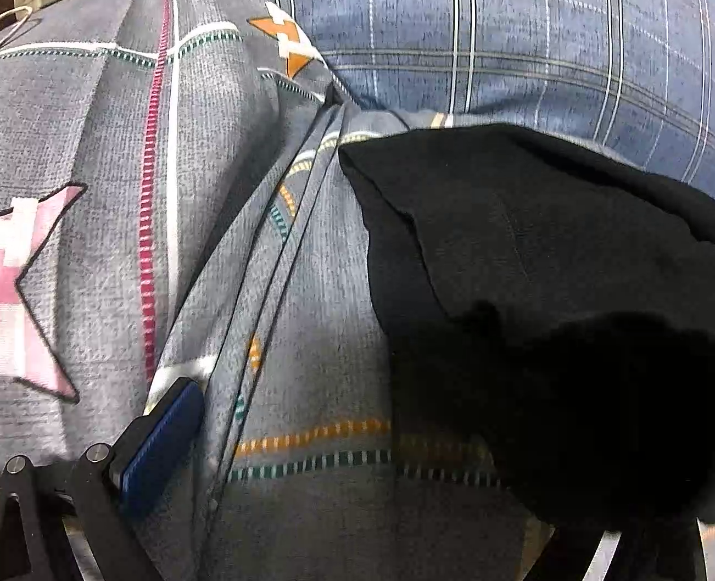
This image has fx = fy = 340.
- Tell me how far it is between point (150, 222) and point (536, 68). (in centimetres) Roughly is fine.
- about 32 cm
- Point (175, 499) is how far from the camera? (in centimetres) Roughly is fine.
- about 8 cm
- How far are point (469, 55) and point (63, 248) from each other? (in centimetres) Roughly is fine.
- about 31 cm
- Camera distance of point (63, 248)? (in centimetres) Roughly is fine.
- about 8 cm
